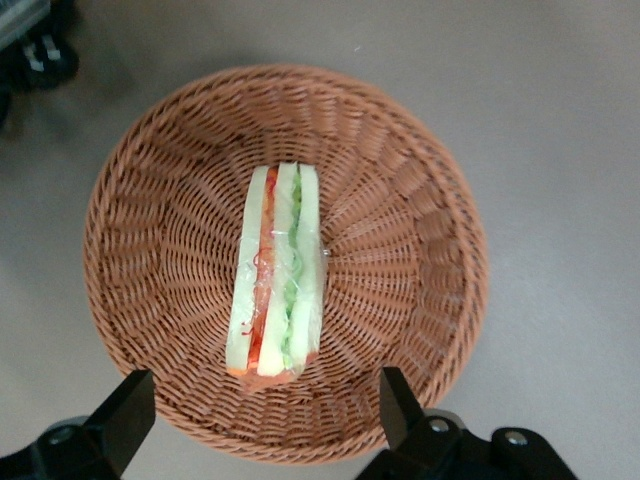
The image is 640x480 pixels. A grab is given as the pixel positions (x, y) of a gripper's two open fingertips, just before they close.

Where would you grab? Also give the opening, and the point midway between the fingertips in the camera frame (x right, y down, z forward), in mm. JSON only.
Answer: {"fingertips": [[220, 363], [339, 301]], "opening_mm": 83, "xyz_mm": [-26, 52, 227]}

